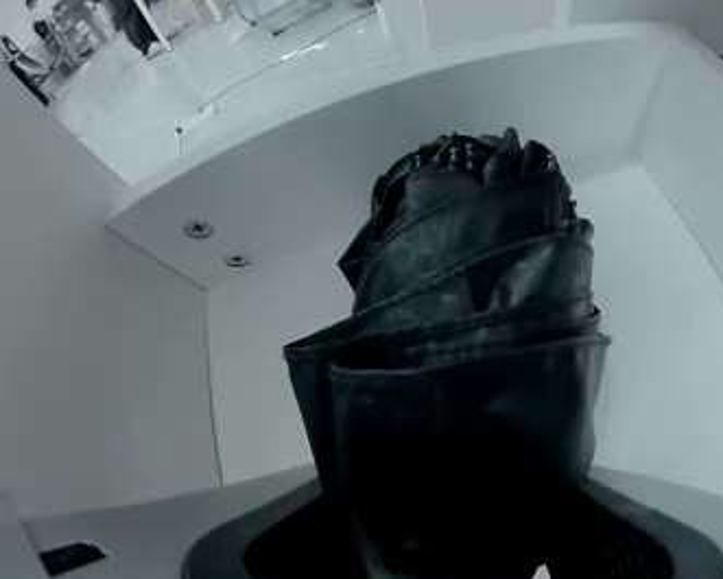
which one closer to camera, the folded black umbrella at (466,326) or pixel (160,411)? The folded black umbrella at (466,326)
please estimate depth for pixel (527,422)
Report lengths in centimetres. 6.3 cm
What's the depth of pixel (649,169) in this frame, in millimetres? 153 mm
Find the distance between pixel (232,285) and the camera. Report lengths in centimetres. 24.7 cm
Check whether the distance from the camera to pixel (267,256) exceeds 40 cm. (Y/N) N
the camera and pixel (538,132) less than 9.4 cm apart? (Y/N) N
